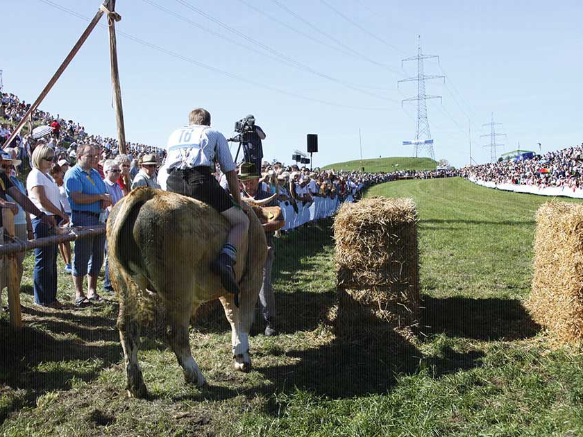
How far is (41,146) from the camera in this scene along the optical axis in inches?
296

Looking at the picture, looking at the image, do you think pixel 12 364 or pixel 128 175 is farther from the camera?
pixel 128 175

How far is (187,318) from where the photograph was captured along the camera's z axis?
4400 millimetres

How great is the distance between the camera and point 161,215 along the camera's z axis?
4.13m

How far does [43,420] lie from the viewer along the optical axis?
13.1ft

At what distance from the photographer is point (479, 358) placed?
5.30 m

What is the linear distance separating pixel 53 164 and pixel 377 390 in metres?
7.41

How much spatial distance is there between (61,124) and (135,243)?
4097 cm

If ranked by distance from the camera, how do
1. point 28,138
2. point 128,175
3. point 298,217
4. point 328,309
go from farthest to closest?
point 28,138, point 298,217, point 128,175, point 328,309

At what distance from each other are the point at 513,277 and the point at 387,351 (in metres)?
4.58

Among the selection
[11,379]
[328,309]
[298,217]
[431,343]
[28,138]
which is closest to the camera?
[11,379]

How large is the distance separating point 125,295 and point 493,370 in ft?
11.9

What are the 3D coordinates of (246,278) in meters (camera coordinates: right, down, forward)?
(-0.49, 0.65, 5.32)

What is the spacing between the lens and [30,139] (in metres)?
26.1

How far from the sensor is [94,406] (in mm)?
4230

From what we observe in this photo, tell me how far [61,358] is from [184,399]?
1808 mm

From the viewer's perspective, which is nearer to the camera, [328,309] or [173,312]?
[173,312]

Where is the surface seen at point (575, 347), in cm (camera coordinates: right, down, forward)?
(309, 140, 535)

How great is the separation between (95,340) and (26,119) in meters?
9.06

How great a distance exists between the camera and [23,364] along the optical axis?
5.05 meters

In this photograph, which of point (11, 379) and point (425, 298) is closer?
point (11, 379)

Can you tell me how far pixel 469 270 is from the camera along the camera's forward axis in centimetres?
980

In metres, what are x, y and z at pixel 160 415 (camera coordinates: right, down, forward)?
(-1.08, 1.63, 4.07)
